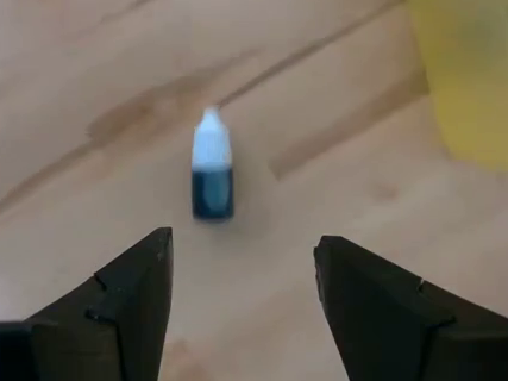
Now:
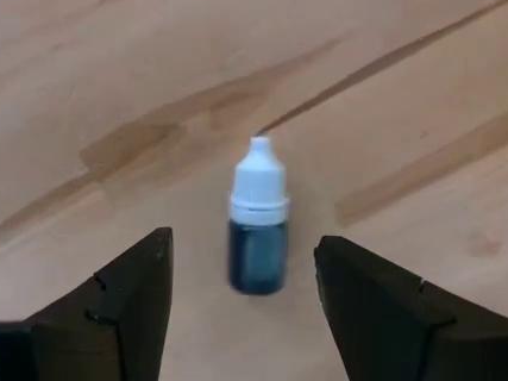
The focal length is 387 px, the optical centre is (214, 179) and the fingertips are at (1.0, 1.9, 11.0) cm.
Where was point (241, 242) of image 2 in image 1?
[201, 185]
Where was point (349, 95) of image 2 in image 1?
[270, 83]
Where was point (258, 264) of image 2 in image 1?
[213, 198]
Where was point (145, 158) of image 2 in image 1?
[133, 128]
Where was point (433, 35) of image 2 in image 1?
[323, 40]
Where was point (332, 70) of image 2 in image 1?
[257, 66]
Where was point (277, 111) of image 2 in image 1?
[221, 94]
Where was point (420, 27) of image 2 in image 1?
[314, 35]
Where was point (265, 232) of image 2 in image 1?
[218, 176]
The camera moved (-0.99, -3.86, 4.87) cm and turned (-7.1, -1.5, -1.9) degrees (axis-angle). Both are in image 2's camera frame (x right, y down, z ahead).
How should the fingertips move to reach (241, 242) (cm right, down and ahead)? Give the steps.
Match in image 1: (201, 185)
Lens distortion: small
With the camera's turn undone = (201, 185) rotated by (7.1, 1.5, 1.9) degrees = (212, 137)
Parallax in y = 137 - 242 = -105 px
Pixels from centre = 137 - 179 = -42 px
Depth = (focal length * move down - pixels from centre * move ahead) / parallax = (387 * (-3.86) - (-42) * 4.87) / (-105) = (-1493.82 - (-204.54)) / (-105) = -1289.28 / (-105) = 12.3 cm
Right of the camera = (x - centre x) * depth / focal length = (241 - 214) * 12.3 / 387 = 0.9 cm
Down from the camera = (y - centre y) * depth / focal length = (242 - 179) * 12.3 / 387 = 2.0 cm
From the fingertips = (right, down, depth) - fingertips = (0.9, 2.0, 12.3) - (1.0, 1.9, 11.0) = (-0.1, 0.1, 1.3) cm
Between the fingers? maybe
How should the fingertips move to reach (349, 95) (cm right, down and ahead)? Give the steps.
Match in image 1: (270, 83)
Lens distortion: small
With the camera's turn undone = (270, 83) rotated by (7.1, 1.5, 1.9) degrees = (287, 32)
Parallax in y = 32 - 95 = -63 px
Pixels from centre = 32 - 179 = -147 px
Depth = (focal length * move down - pixels from centre * move ahead) / parallax = (387 * (-3.86) - (-147) * 4.87) / (-63) = (-1493.82 - (-715.89)) / (-63) = -777.93 / (-63) = 12.3 cm
Right of the camera = (x - centre x) * depth / focal length = (349 - 214) * 12.3 / 387 = 4.3 cm
Down from the camera = (y - centre y) * depth / focal length = (95 - 179) * 12.3 / 387 = -2.7 cm
From the fingertips = (right, down, depth) - fingertips = (4.3, -2.7, 12.3) - (1.0, 1.9, 11.0) = (3.3, -4.6, 1.3) cm
Between the fingers? no
